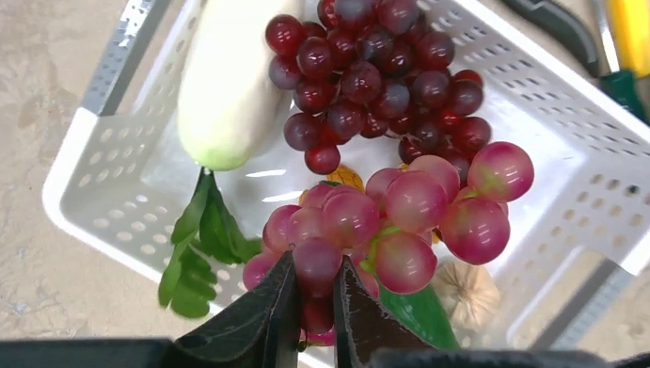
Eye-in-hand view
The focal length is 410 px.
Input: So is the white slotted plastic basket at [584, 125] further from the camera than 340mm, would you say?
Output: No.
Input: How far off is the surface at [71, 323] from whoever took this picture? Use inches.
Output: 12.9in.
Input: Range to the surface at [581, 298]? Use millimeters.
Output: 227mm.
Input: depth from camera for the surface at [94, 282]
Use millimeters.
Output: 319mm.
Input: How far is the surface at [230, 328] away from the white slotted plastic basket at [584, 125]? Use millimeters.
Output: 244mm.
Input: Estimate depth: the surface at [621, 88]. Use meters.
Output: 0.259m.
